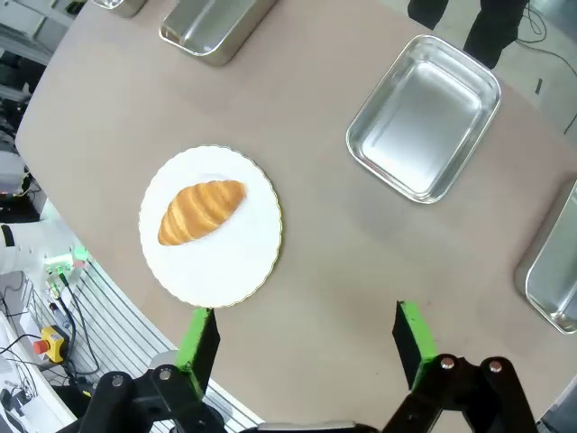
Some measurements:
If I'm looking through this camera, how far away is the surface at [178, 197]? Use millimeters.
416 millimeters
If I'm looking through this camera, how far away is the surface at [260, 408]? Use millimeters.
425 millimeters
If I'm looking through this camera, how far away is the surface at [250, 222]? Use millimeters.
410 millimeters
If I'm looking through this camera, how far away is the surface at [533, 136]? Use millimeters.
336 millimeters
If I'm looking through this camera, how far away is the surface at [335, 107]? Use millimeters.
397 millimeters
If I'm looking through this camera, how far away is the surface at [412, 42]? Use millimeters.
326 millimeters
